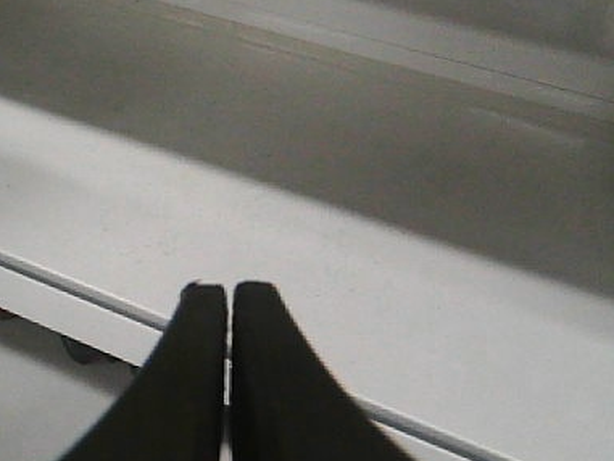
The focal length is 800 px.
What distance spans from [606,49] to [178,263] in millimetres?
368

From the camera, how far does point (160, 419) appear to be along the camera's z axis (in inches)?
3.19

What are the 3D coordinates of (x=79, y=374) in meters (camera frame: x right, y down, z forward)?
(-0.216, 0.138, 0.766)

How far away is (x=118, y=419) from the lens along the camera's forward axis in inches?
3.21

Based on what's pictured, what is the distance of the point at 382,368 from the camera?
1.484 ft

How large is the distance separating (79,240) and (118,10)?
30.1cm

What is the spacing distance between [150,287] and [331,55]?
0.30 metres

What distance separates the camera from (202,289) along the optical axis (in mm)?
113

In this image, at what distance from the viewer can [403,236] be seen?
0.53m

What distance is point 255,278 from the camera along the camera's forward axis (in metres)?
0.49

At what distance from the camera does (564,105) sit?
0.66 meters

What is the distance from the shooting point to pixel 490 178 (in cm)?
58.6

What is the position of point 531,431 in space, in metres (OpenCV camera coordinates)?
(0.112, 0.100, 0.434)

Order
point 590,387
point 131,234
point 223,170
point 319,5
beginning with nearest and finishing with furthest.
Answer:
point 590,387
point 131,234
point 223,170
point 319,5

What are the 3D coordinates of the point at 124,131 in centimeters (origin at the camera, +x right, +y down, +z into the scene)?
(-13.4, -7.3, 58.1)

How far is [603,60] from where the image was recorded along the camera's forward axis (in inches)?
24.69

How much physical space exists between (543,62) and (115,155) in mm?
344

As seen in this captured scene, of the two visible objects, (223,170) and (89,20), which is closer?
(223,170)

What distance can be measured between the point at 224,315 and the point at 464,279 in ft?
1.37

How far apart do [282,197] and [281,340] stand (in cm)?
44.9

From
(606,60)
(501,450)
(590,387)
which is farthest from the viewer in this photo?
(606,60)

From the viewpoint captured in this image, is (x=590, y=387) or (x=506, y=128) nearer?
(x=590, y=387)

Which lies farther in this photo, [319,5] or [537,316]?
[319,5]
